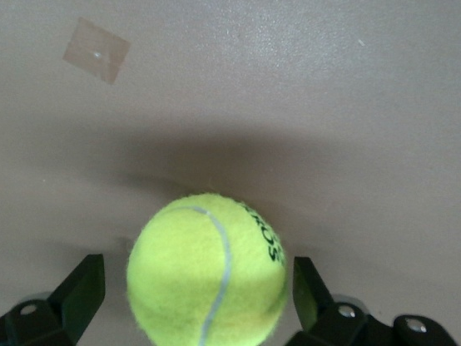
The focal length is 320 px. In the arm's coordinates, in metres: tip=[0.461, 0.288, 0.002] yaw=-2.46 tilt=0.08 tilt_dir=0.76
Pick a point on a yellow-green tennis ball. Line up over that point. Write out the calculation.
Yellow-green tennis ball: at (207, 274)
Spot straight below the gripper: (202, 264)
Offset right in the image ~ 0.008 m
Offset up in the image ~ 0.018 m, after correcting for the viewing angle (in raw pixels, the point is below the landing spot)
Image right, in the arm's axes = (cos(yaw), sin(yaw)) = (cos(-2.46), sin(-2.46)) = (-0.777, -0.630)
Image up, in the arm's axes = (-sin(yaw), cos(yaw)) = (0.630, -0.777)
Move = offset right * image right + offset up * image up = 0.008 * (-0.777, -0.630) + 0.018 * (0.630, -0.777) = (0.005, -0.019) m
New position = tip + move = (0.461, 0.288) + (0.005, -0.019) = (0.466, 0.269) m
Distance to move = sqrt(0.005**2 + (-0.019)**2) = 0.01965 m
Lined up to begin with (within 0.02 m)? 0.01965 < 0.02, so yes
